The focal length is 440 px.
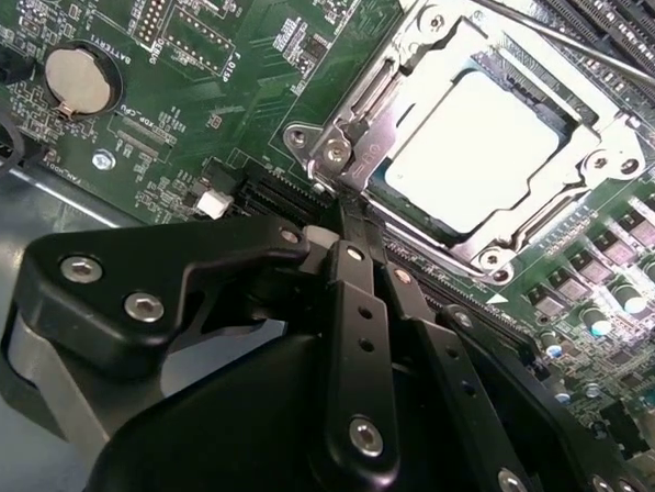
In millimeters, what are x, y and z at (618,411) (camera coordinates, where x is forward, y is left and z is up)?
(203, -136, -77)

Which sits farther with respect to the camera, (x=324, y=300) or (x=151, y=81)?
(x=151, y=81)

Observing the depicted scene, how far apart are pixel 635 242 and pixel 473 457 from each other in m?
0.13

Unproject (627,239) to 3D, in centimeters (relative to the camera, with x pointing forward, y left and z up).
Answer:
(15.6, -10.7, 0.2)

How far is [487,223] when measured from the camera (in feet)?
0.49

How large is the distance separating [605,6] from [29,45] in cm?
16.8

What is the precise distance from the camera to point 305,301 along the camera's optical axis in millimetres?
113

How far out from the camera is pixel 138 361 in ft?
0.22

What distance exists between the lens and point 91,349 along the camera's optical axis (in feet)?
0.22

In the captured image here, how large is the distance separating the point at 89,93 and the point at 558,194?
0.15 metres

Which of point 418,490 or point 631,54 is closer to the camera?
point 418,490

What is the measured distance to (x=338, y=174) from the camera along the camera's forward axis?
0.14 m

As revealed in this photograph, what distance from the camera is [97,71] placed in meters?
0.13

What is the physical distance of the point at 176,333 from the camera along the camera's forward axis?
70mm

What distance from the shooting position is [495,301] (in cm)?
17.6

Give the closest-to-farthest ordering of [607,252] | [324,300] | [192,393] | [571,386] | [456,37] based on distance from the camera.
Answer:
[192,393], [324,300], [456,37], [607,252], [571,386]

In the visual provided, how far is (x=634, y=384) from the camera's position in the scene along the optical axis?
0.649 feet

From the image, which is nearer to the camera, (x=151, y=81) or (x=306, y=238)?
(x=306, y=238)

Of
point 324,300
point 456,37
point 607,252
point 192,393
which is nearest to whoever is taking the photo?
point 192,393

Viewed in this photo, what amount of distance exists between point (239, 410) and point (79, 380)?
0.03 meters

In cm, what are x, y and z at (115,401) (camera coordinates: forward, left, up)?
(6.5, 3.2, -2.4)

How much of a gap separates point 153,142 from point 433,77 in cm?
9.4

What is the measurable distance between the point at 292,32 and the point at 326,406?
0.350ft
